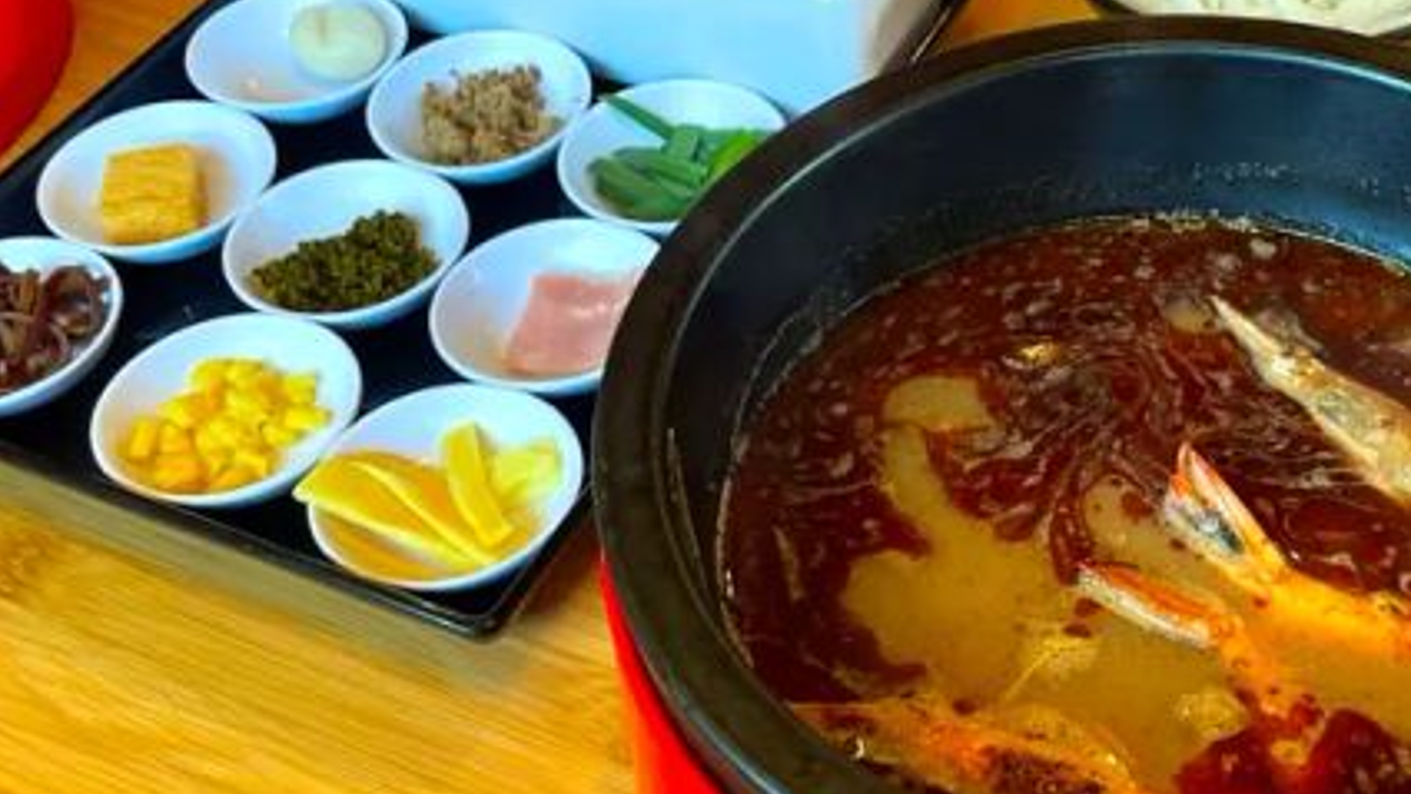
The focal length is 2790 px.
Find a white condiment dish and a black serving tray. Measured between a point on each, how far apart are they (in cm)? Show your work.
White condiment dish: at (426, 446), depth ≈ 70.2 cm
Black serving tray: at (210, 300), depth ≈ 75.9 cm
Offset in the image plane ≈ 7.9 cm
Depth offset = 75.9 - 70.2 = 5.7 cm
Straight-line distance = √(offset in the image plane² + depth offset²) = √(7.9² + 5.7²) = 9.7 cm
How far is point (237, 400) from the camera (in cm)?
71.1
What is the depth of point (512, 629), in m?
0.676
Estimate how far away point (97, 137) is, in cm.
78.7
